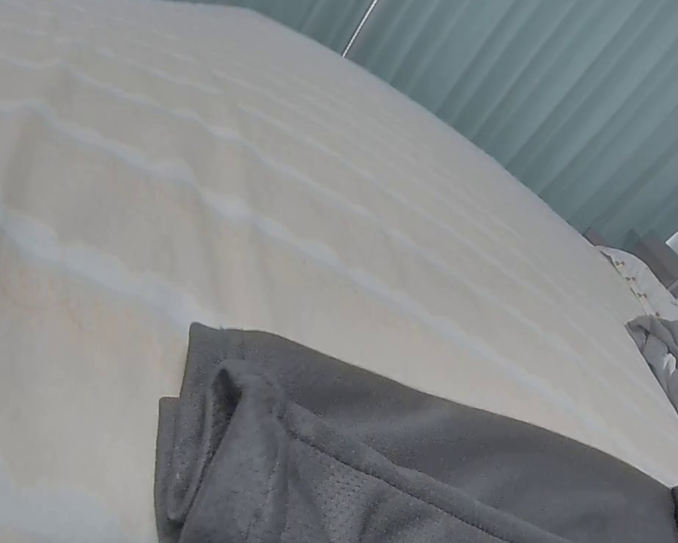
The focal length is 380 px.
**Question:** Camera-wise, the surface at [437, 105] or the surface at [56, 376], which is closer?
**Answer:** The surface at [56, 376].

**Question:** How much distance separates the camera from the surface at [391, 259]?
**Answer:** Roughly 9.2 inches.

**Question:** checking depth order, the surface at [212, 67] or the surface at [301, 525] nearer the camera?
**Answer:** The surface at [301, 525].

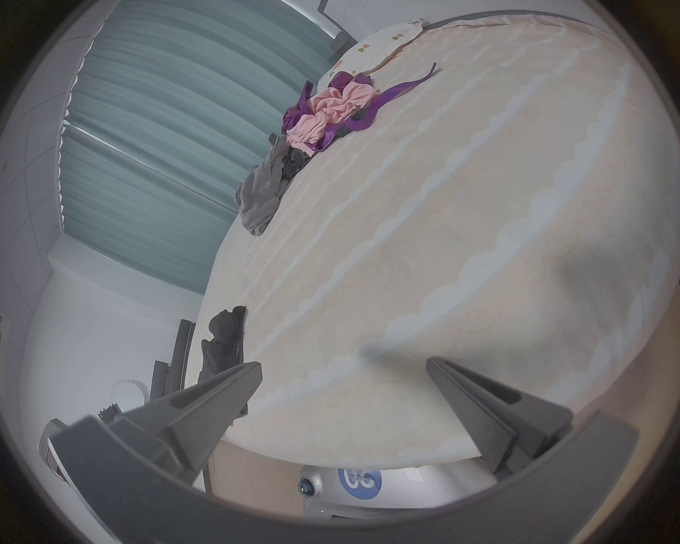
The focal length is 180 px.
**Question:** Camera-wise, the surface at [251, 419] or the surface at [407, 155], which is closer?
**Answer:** The surface at [407, 155].

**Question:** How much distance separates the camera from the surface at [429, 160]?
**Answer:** Roughly 5.3 inches.

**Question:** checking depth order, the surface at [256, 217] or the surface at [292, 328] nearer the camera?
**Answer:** The surface at [292, 328].

